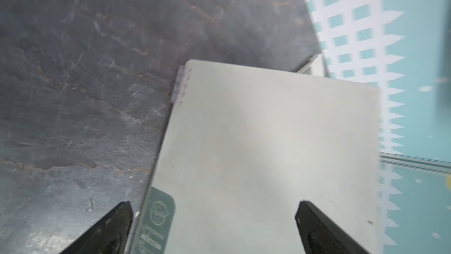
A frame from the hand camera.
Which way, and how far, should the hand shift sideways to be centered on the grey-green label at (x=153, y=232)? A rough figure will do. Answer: left 6cm
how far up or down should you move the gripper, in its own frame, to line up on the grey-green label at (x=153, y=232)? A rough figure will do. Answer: down 8cm
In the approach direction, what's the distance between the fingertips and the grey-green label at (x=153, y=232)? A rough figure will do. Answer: 4cm
